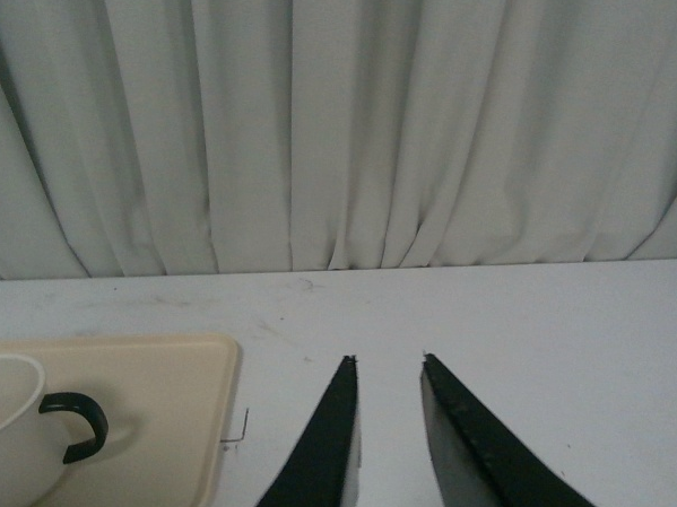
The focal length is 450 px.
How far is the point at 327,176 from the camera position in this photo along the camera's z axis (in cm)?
53.0

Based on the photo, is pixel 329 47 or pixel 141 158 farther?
pixel 141 158

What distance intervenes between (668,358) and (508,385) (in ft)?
0.632

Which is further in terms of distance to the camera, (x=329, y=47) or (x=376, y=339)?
(x=376, y=339)

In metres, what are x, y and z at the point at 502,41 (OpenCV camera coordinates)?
(0.170, -0.221, 0.470)

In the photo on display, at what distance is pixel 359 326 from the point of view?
21.11 inches

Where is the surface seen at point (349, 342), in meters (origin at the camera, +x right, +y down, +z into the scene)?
(0.013, 0.102, 0.511)

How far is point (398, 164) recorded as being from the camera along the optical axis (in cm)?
53.5

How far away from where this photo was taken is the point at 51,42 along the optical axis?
1.418ft

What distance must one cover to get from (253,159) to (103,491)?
0.355 meters

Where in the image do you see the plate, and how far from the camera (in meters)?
(184, 438), 0.386 meters

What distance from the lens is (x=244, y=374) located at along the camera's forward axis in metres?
0.466

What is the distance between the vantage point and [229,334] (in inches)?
20.52

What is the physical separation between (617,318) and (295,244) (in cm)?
41.6

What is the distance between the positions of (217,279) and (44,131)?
268 millimetres

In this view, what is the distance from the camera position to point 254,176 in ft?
1.750

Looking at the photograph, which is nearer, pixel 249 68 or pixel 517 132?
pixel 249 68

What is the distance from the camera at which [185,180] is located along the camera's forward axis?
0.527 metres

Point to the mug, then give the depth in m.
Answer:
(6, 438), 0.281 m
